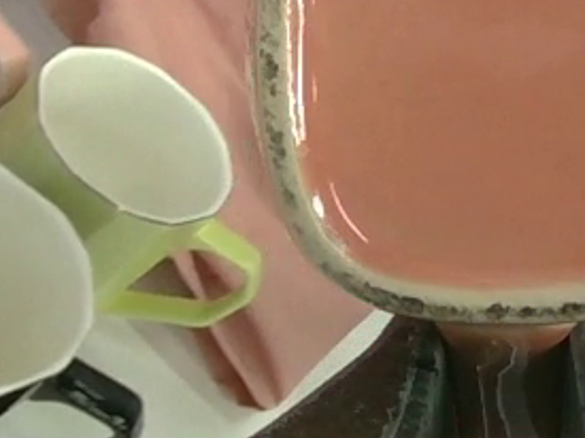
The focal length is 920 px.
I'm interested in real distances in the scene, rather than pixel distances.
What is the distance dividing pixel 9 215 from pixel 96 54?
0.088 metres

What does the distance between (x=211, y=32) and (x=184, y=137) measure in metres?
0.124

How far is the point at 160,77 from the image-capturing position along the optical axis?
1.313ft

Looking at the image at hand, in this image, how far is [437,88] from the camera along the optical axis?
3.52 inches

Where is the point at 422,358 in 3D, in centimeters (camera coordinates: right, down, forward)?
(1.5, 1.6, 10.4)

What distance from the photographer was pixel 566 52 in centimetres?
8.5

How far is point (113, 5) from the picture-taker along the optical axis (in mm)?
454

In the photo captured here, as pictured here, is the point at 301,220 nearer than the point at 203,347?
Yes

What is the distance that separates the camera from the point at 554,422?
0.368ft

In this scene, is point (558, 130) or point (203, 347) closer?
point (558, 130)

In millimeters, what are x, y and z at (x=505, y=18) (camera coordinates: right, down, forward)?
(20, -19, 86)

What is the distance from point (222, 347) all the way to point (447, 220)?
37.5 cm

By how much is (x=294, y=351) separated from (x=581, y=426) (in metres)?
0.404

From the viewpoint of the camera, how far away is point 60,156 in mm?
339

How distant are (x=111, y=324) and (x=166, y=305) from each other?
5.5 centimetres

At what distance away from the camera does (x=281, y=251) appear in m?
0.492

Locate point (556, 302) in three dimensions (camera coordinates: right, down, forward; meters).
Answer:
(0.028, 0.009, 0.094)

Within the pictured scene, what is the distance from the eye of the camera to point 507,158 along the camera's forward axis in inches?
3.55

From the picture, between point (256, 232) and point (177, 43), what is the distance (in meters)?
0.103

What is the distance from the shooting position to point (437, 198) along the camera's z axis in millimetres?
93
